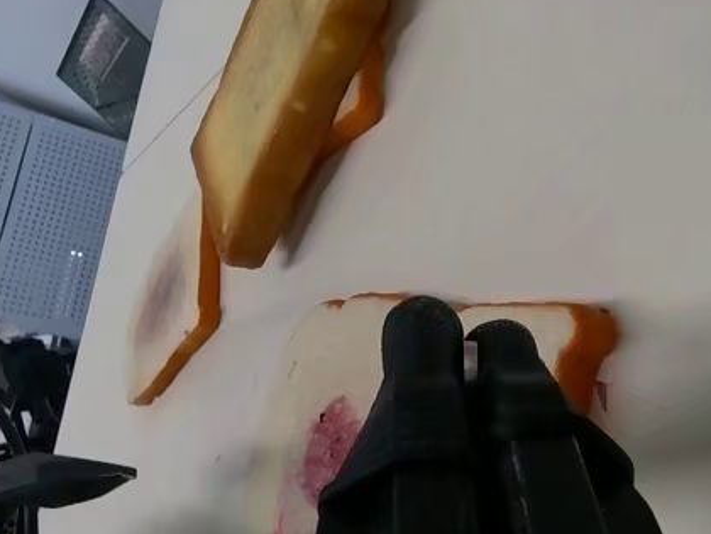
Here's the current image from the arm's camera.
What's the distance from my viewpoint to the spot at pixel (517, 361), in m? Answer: 0.083
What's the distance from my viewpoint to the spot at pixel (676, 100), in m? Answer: 0.141
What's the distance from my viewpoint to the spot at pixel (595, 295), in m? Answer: 0.143
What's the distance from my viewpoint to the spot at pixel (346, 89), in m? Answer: 0.255
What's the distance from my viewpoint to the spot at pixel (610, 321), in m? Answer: 0.135
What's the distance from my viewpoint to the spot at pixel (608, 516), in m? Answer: 0.063
